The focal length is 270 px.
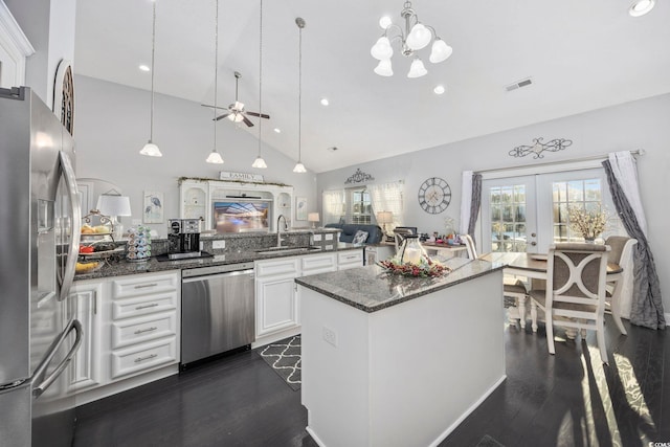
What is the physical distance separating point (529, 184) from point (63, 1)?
5.52 meters

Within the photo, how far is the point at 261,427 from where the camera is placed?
5.48 feet

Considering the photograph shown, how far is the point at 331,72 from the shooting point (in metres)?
4.23

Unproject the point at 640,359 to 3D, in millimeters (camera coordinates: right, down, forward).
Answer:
(2715, 1211, 2365)

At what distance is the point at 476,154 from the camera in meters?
4.73

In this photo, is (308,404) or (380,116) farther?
(380,116)

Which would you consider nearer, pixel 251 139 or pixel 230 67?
pixel 230 67

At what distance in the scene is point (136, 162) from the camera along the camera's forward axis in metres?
5.79

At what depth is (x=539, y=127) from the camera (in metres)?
4.02

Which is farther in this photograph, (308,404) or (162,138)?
(162,138)

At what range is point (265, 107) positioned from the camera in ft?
19.8

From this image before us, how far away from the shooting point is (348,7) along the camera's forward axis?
3.12 meters

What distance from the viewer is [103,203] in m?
3.30

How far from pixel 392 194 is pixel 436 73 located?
2.92 metres

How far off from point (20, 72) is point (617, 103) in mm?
5731

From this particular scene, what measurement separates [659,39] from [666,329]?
3.10 metres

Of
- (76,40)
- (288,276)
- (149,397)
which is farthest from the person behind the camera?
(76,40)

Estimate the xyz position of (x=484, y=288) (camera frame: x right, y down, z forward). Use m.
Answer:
(1.05, 0.46, 1.88)

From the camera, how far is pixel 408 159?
233 inches

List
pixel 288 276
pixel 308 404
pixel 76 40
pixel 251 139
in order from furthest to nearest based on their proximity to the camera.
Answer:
pixel 251 139 > pixel 76 40 > pixel 288 276 > pixel 308 404

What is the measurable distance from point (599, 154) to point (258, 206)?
6.95 m

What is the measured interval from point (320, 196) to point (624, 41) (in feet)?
22.3

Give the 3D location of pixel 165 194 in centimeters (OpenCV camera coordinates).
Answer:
(-391, -68, 614)
